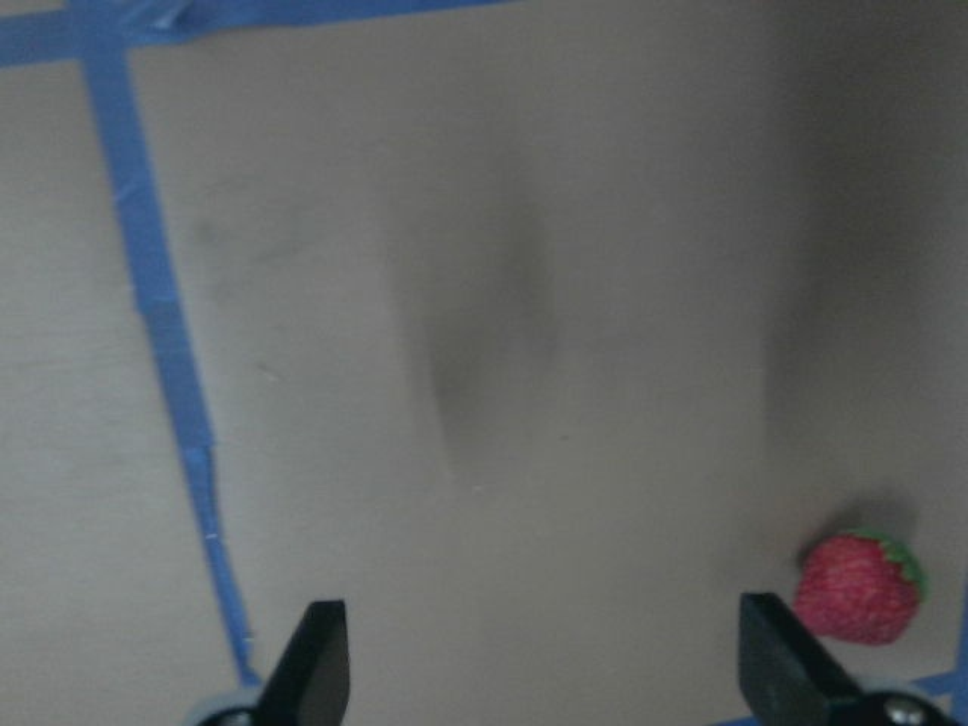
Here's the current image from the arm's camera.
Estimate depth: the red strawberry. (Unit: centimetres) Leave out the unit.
20.0

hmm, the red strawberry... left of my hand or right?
right

